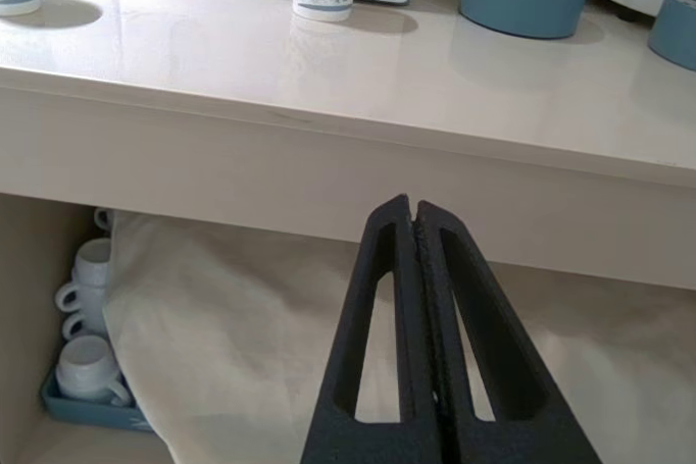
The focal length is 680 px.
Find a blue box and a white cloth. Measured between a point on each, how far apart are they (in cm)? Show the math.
Blue box: pixel (85, 413), depth ≈ 79.2 cm
White cloth: pixel (226, 291), depth ≈ 75.6 cm
Gap in the image plane ≈ 22.8 cm
Depth gap = 79.2 - 75.6 = 3.6 cm
Total distance = sqrt(gap in the image plane^2 + depth gap^2) = sqrt(22.8^2 + 3.6^2) = 23.1 cm
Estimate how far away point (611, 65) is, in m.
0.599
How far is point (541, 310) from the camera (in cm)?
73.3
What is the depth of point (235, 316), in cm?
74.9
